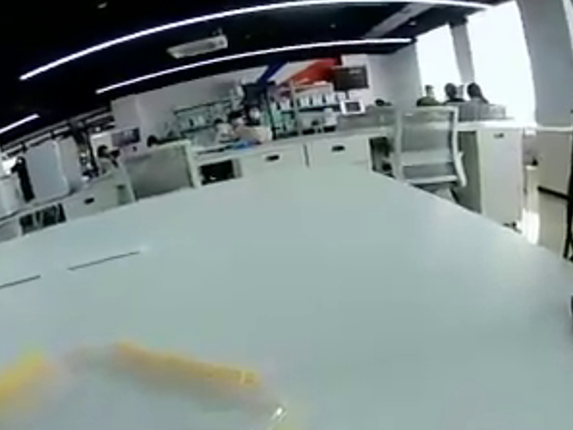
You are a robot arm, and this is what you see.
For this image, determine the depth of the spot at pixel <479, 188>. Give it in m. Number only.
2.79

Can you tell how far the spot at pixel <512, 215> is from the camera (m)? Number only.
2.91

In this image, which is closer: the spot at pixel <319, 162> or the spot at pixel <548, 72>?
spot at pixel <319, 162>

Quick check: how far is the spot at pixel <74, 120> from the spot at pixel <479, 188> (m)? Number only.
5.53

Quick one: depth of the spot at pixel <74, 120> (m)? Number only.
5.56

